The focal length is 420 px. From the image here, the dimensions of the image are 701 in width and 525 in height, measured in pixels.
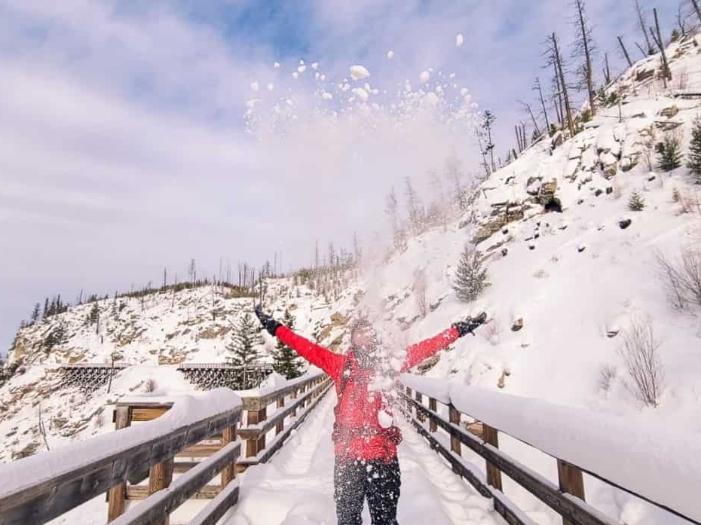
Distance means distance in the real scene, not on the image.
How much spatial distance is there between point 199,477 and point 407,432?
7.24 metres

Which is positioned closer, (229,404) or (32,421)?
(229,404)

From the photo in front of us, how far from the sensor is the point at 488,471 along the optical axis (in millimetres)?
4624

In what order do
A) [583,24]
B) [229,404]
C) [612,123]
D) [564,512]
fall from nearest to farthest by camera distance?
[564,512], [229,404], [612,123], [583,24]

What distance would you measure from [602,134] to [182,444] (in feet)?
112

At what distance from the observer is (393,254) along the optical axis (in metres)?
49.3

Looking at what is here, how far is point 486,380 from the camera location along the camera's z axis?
1482 cm

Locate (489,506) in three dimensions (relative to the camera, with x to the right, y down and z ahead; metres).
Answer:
(1.46, 2.57, 4.45)

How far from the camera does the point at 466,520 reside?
431 centimetres

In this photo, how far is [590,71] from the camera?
3700 cm

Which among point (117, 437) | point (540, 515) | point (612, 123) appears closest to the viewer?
point (117, 437)

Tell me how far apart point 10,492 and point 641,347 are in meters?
12.5

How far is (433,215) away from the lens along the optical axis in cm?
5074

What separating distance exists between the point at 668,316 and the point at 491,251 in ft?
52.1

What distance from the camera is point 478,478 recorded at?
15.9 feet

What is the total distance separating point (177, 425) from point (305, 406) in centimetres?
885

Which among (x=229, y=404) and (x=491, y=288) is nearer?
(x=229, y=404)

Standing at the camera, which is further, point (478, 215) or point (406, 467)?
point (478, 215)

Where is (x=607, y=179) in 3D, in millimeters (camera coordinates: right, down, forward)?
(15741, -5048, 26085)

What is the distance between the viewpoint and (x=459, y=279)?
2397cm

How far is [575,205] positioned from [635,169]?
150 inches

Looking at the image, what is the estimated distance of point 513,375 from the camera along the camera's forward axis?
1428 cm

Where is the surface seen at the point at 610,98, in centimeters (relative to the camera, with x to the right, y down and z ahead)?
(2268, -1428, 3719)
